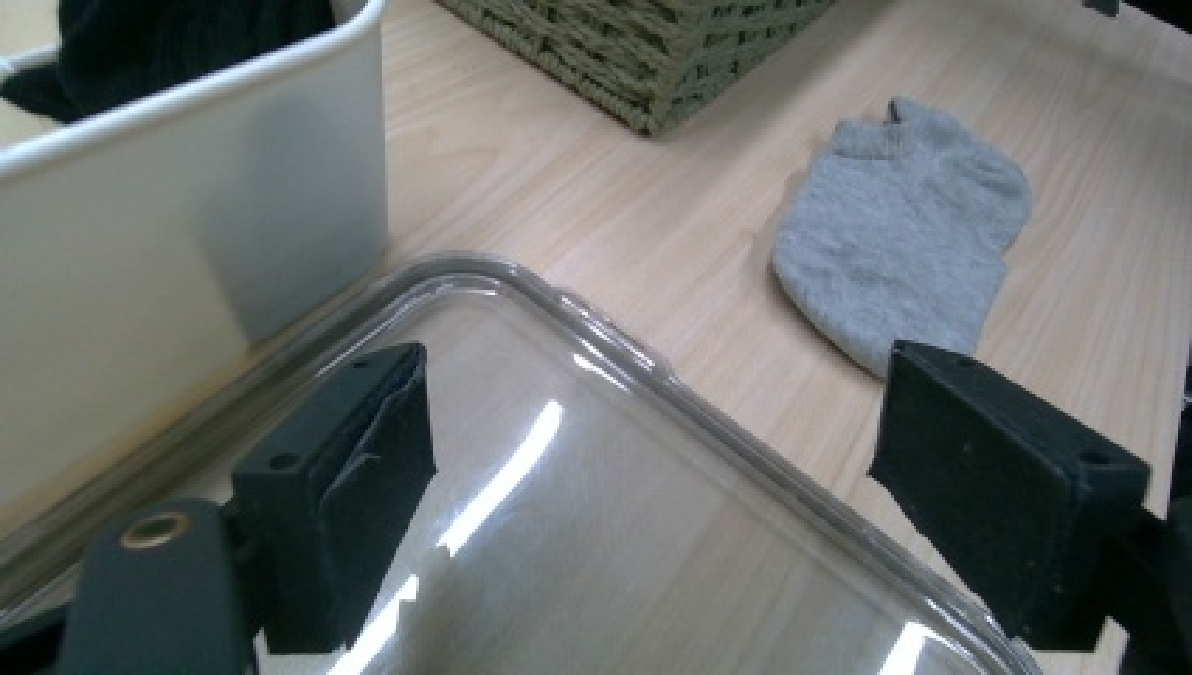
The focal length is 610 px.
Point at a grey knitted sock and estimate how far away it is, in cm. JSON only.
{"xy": [909, 215], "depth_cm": 22.8}
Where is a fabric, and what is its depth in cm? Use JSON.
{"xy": [141, 46], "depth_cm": 11.4}
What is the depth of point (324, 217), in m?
0.141
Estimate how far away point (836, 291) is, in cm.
19.8
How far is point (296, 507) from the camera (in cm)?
6.3
